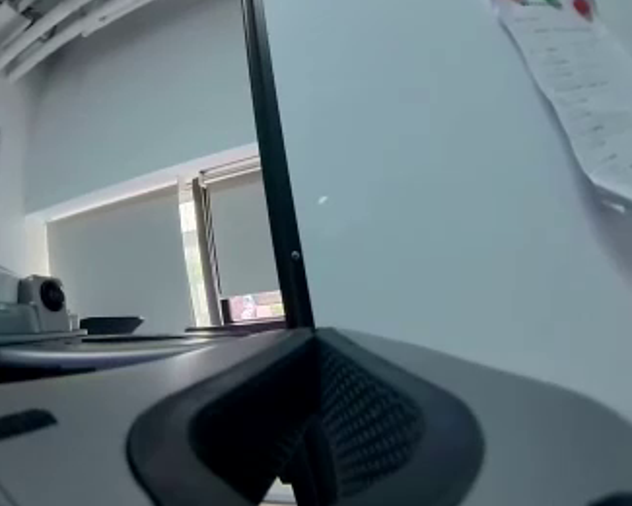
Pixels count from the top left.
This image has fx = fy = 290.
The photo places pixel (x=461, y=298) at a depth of 0.220 m.
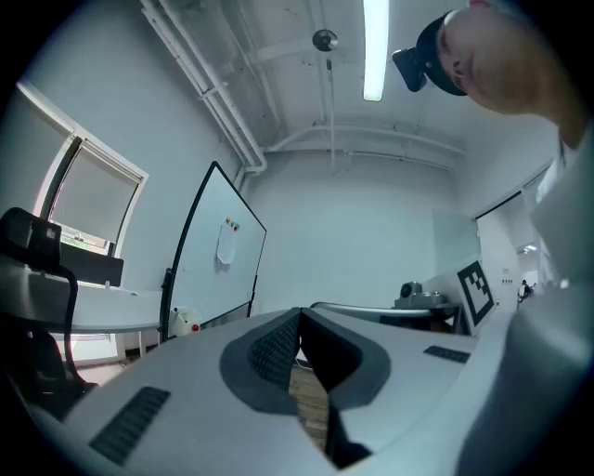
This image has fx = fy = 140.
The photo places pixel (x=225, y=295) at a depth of 0.958 m.
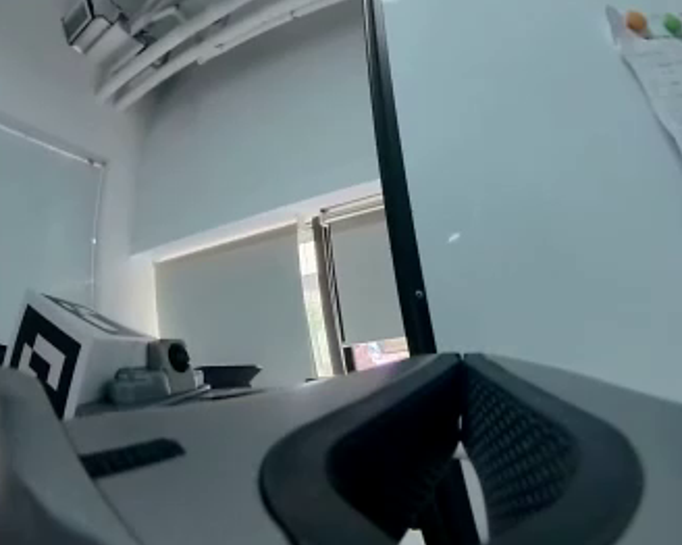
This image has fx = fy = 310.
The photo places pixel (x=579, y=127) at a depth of 0.193 m.
